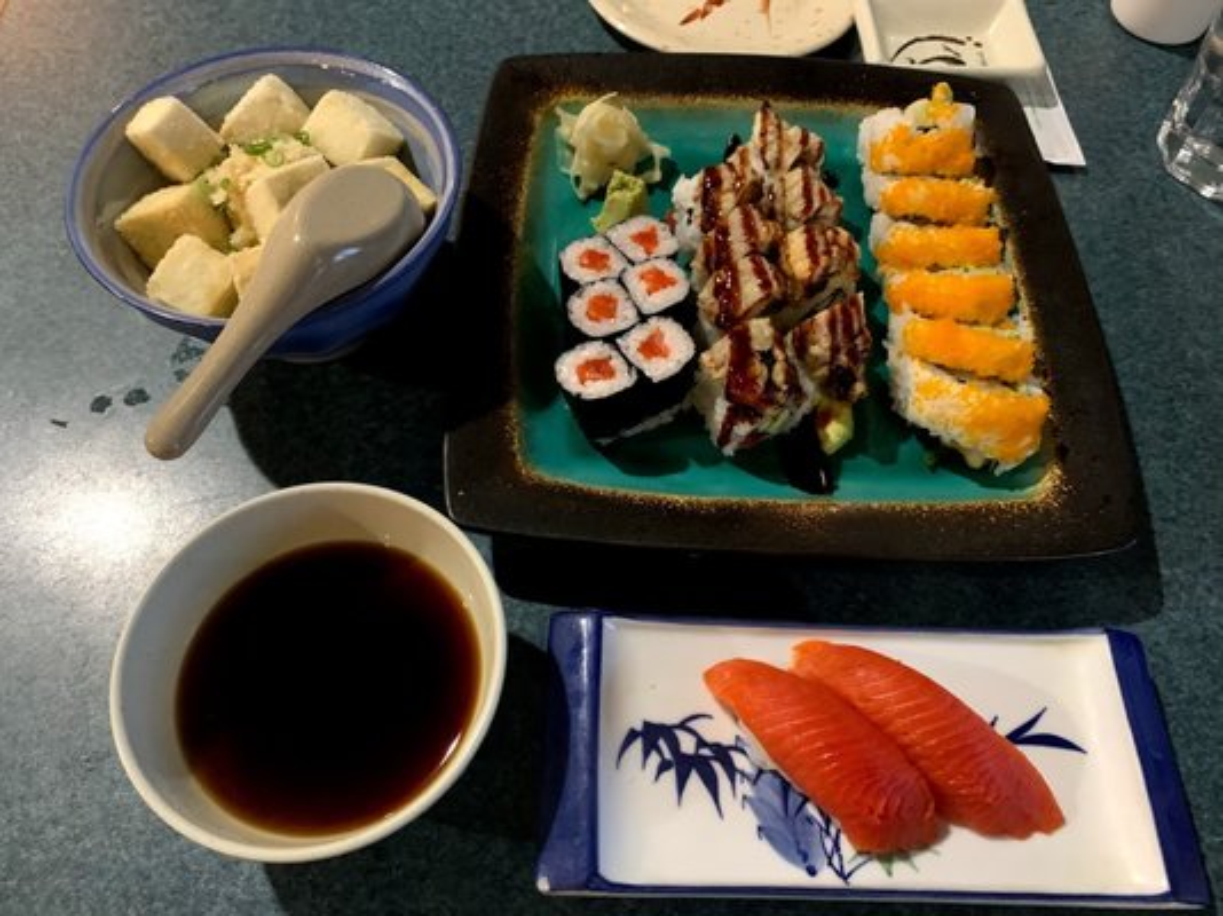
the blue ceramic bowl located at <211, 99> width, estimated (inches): 5.3
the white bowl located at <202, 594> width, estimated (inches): 4.7
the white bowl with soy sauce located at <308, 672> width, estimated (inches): 4.8
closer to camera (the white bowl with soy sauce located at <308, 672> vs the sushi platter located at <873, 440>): white bowl with soy sauce
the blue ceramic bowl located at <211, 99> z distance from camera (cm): 52.8
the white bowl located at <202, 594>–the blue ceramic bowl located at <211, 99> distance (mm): 196
